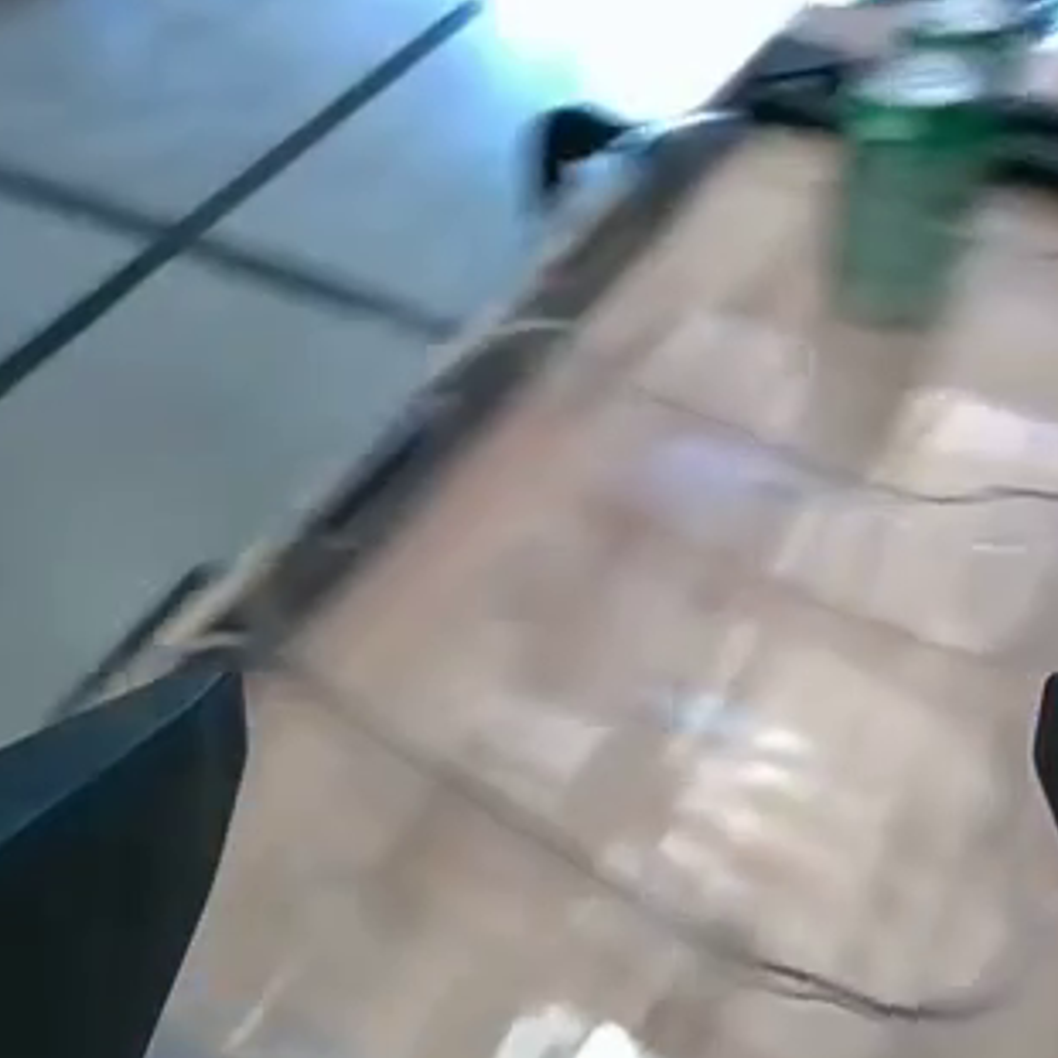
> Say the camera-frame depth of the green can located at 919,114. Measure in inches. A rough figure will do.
The green can located at 919,114 sits about 19 inches away.
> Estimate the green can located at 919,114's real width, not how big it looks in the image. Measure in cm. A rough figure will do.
That'd be about 6 centimetres.
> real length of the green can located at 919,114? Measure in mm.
Somewhere around 131 millimetres.
